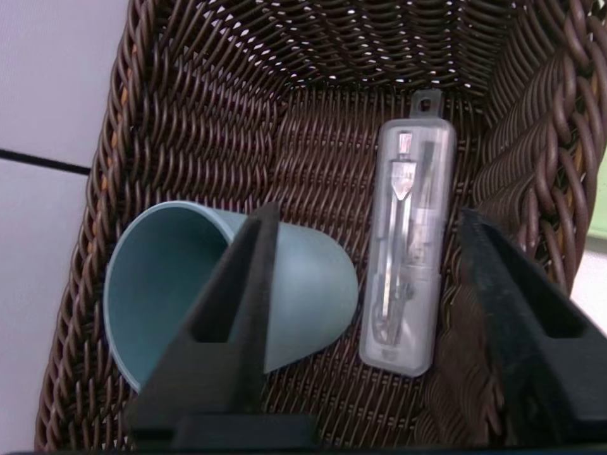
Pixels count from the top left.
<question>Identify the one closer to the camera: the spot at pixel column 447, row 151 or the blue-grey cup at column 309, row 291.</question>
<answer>blue-grey cup at column 309, row 291</answer>
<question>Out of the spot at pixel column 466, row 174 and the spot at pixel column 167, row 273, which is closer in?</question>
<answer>spot at pixel column 167, row 273</answer>
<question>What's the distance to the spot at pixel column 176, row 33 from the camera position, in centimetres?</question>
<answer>19.9</answer>
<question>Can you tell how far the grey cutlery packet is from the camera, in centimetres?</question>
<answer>21.1</answer>
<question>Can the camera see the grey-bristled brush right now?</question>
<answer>no</answer>
